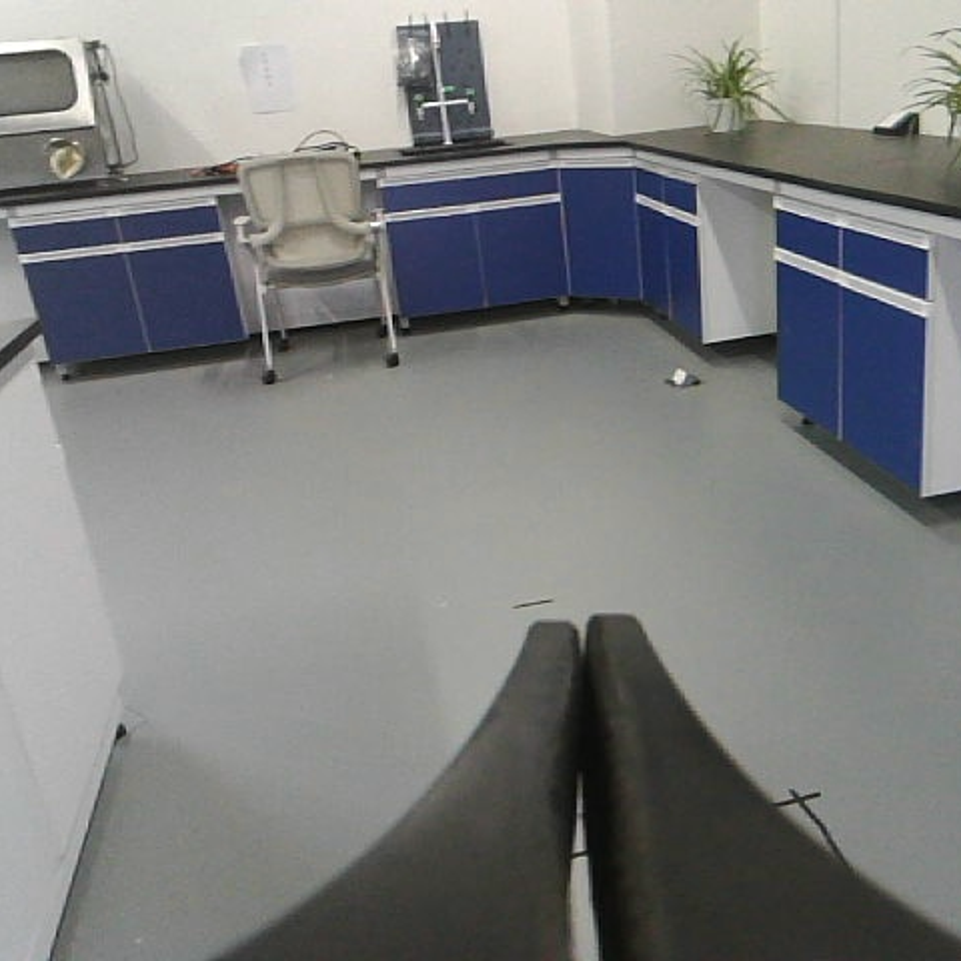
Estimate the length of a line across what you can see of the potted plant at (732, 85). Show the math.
Physical size ~ 27.9 cm
Edges: (698, 96), (769, 74)
Size in pixels = sqrt((769 - 698)**2 + (96 - 74)**2) = 74 px
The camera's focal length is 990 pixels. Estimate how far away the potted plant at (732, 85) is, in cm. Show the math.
Depth = focal length * physical size / size in pixels = 990 * 27.9 / 74 = 373.3 cm
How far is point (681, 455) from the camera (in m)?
2.718
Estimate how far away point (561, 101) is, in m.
4.440
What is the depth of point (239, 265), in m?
3.917
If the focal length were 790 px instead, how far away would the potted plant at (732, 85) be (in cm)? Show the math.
Depth = focal length * physical size / size in pixels = 790 * 27.9 / 74 = 297.9 cm
